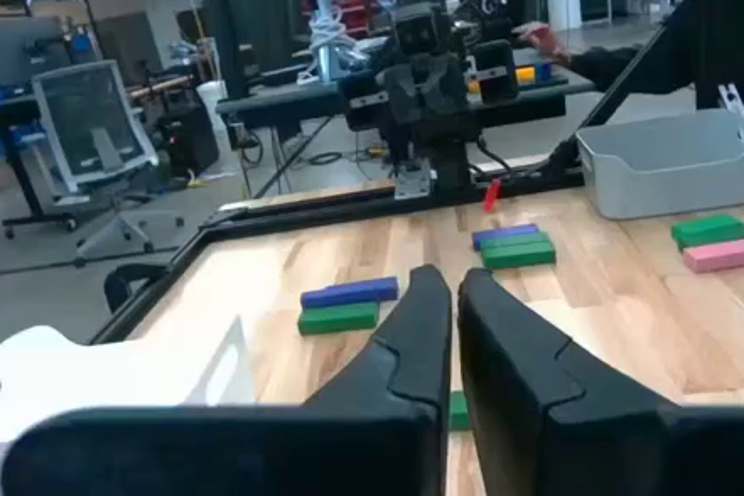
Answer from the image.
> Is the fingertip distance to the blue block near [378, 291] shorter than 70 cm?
Yes.
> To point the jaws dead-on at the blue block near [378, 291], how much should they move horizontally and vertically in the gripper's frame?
Left by 3.7 cm; down by 21.5 cm.
